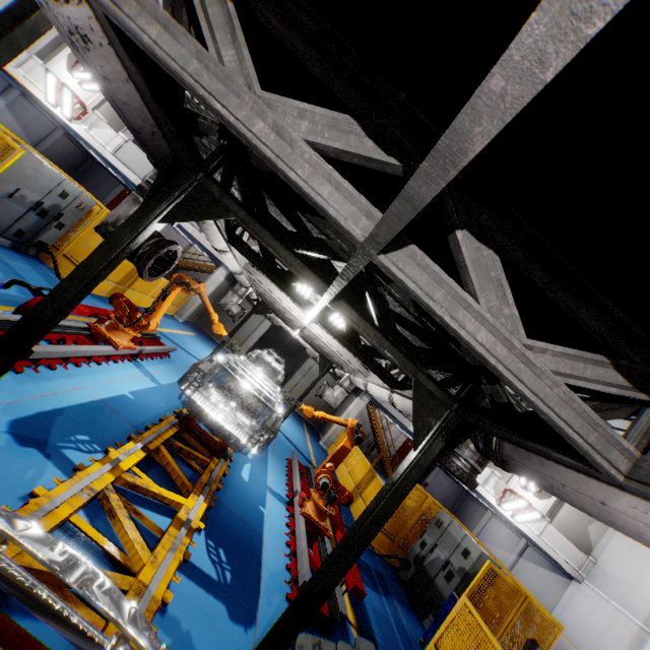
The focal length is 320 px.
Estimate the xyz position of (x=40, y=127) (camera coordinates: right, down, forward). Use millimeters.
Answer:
(-20613, -14293, 23516)

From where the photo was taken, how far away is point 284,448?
1159 centimetres

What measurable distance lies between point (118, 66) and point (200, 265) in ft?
85.0

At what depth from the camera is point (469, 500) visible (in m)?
29.8

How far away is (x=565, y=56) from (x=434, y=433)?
3501mm

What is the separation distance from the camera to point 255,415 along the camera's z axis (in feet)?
29.6

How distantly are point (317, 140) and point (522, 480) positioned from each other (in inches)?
1259

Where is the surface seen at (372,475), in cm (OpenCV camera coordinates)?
(172, 548, 1181)

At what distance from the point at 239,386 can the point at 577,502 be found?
310 inches

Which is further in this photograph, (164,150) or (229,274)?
(229,274)

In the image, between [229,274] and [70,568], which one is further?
[229,274]

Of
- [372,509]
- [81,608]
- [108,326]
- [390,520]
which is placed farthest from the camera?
[390,520]

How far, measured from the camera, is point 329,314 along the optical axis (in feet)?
24.4

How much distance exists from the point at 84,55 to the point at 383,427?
1107 inches

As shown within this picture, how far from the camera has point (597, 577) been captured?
1834 cm

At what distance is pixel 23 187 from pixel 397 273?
31.1 feet

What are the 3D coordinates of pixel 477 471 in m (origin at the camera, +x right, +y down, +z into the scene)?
(1.64, 1.58, 3.49)

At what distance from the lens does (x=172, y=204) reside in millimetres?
3395

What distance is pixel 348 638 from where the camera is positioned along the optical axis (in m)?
5.04

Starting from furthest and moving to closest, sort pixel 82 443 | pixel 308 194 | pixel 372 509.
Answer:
pixel 82 443 > pixel 372 509 > pixel 308 194

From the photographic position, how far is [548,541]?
18734 mm

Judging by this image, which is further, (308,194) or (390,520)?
(390,520)

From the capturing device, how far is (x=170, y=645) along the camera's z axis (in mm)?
2957
